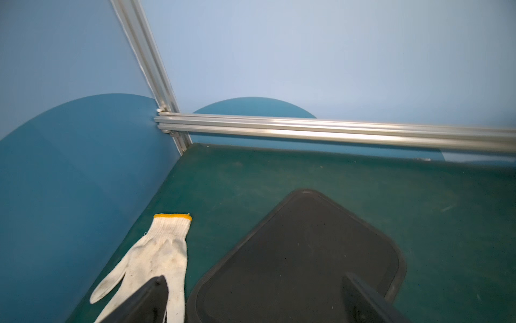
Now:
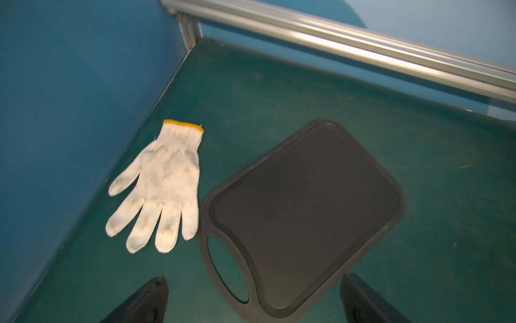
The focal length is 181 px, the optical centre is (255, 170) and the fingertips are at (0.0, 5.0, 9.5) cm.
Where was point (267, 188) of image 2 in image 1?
[257, 266]
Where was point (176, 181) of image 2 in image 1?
[163, 274]
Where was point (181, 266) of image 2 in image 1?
out of view
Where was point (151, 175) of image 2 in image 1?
[137, 271]
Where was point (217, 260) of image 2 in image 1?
out of view
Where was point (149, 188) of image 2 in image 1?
[134, 287]
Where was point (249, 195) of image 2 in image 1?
[240, 277]
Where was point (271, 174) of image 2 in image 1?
[260, 250]
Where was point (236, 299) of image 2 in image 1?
out of view
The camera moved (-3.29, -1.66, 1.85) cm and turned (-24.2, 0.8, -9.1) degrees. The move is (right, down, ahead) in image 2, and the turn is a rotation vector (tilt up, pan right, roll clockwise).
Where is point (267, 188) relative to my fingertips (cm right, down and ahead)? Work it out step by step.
In image 1: (257, 266)
Lens distortion: small
With the camera's turn undone = (257, 266) rotated by (24.2, -0.8, 9.1) degrees = (247, 181)
Disparity in x = 247 - 267 = -20 px
Pixels from centre = 247 - 255 = -8 px
Depth = (focal length * move right - pixels from centre * move ahead) / disparity = (181 * (-3.29) - (-8) * 1.85) / (-20) = (-595.49 - (-14.8)) / (-20) = -580.69 / (-20) = 29.0 cm
Right of the camera ≈ 1.9 cm
Down from the camera ≈ 2.7 cm
Offset = (right, down, depth) - fingertips = (1.9, 2.7, 29.0) - (0.0, 5.0, 9.5) = (1.9, -2.3, 19.5) cm
Would closing now pinch that exact spot? no
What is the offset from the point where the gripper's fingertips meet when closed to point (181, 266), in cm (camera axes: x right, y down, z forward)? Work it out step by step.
In image 1: out of view, so can't triangulate
Depth by eye ≈ 25.3 cm
Right of the camera ≈ -10.3 cm
Down from the camera ≈ 12.4 cm
Offset = (right, down, depth) - fingertips = (-10.3, 12.4, 25.3) - (0.0, 5.0, 9.5) = (-10.3, 7.4, 15.8) cm
Would closing now pinch that exact spot? no
